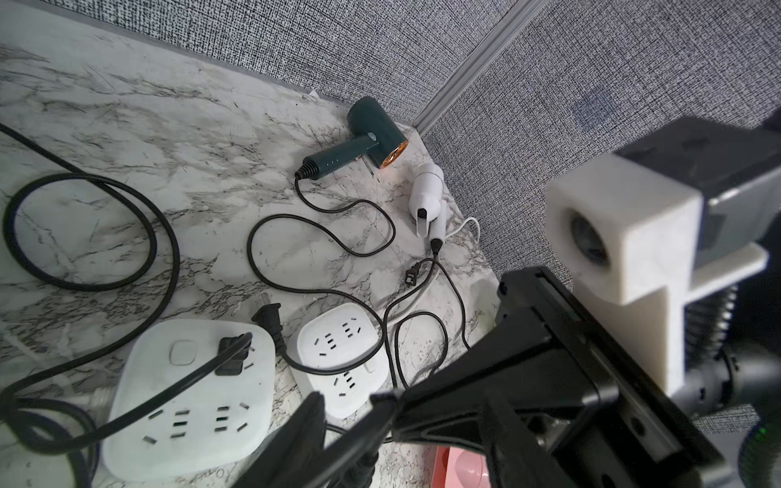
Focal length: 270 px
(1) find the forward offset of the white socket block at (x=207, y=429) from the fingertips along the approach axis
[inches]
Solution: about 2.2in
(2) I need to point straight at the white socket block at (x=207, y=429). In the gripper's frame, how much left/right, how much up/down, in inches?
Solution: left: 5.3in and down: 4.1in
